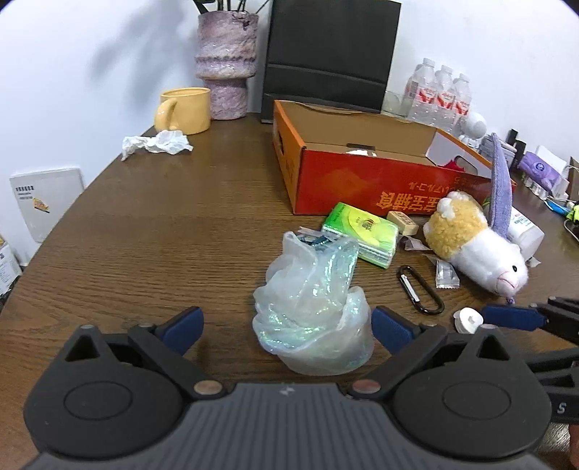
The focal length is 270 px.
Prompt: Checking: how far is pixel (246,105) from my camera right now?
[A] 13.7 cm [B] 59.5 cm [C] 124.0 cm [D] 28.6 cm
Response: [B]

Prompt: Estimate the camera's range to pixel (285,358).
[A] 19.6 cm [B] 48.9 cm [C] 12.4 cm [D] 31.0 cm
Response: [C]

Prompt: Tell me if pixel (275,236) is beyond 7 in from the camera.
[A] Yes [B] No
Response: [A]

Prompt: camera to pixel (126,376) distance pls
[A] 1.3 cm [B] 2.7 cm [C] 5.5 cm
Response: [C]

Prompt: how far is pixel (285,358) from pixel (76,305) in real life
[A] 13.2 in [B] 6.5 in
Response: [B]

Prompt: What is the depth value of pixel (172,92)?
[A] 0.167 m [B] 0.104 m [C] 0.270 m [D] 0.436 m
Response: [D]

